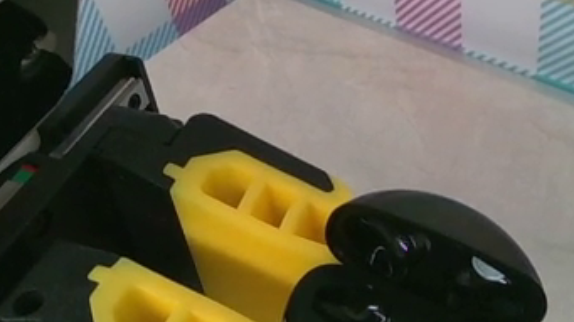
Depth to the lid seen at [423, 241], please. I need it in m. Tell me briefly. The camera sees the lid seen at [423, 241] at a depth of 0.133 m.
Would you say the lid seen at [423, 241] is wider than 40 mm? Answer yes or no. no
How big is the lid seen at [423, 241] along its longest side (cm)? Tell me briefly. Measured end to end, the lid seen at [423, 241] is approximately 4.4 cm.
